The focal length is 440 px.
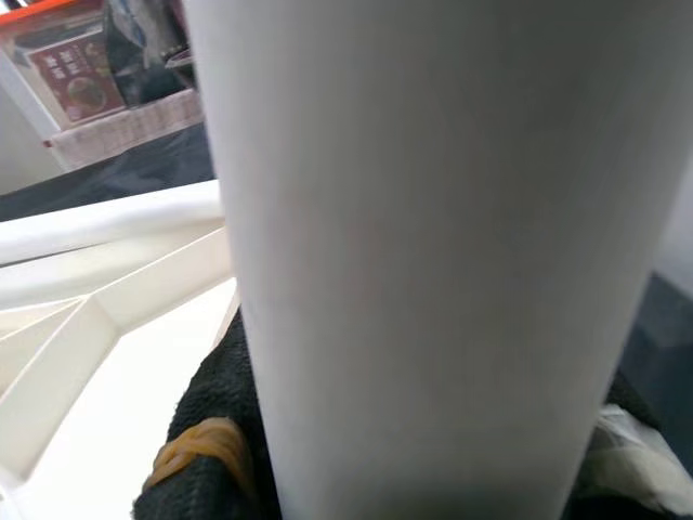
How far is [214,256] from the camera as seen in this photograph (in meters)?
0.287

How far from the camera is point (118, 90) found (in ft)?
3.659

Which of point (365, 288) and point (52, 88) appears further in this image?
point (52, 88)

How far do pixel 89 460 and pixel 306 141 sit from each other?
8.11 inches

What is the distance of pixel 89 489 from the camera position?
178 millimetres

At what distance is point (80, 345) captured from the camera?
25.2cm

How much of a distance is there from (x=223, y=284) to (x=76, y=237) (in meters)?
0.108

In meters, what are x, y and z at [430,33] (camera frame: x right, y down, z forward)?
(0.008, -0.022, 0.043)

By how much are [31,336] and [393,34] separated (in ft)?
0.931

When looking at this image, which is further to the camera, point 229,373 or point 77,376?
point 77,376

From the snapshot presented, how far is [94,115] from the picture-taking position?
114.6cm

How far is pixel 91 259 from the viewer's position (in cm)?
30.0

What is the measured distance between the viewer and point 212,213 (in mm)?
299

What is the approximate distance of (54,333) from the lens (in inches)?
9.69

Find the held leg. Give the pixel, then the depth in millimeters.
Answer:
(434, 238), 47 millimeters

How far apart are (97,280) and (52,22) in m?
1.060

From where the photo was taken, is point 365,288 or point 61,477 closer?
point 365,288

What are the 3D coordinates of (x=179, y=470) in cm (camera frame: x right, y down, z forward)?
(-2.3, 3.0, 6.1)
